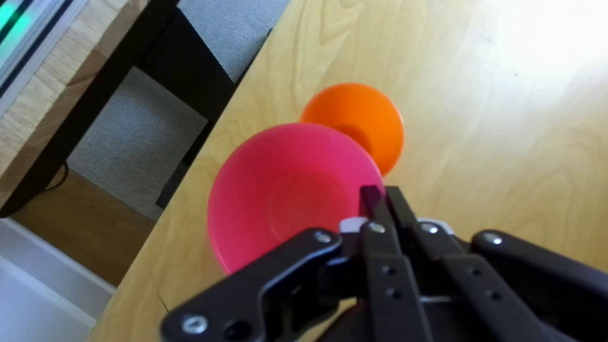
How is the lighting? It is bright, with a strong glare on the table at the upper right.
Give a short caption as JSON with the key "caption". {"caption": "A black gripper over a pink bowl and an orange cup on a wooden table"}
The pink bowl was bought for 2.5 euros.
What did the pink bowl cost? 2.5 euros
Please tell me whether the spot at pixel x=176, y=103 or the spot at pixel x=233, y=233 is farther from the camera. The spot at pixel x=176, y=103
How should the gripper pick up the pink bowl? Gently, by its rim
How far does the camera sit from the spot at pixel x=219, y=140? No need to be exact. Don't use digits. Fourteen inches
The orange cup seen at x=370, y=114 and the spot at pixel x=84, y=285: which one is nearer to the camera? The orange cup seen at x=370, y=114
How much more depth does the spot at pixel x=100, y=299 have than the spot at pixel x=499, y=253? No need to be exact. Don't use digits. Thirty-eight inches
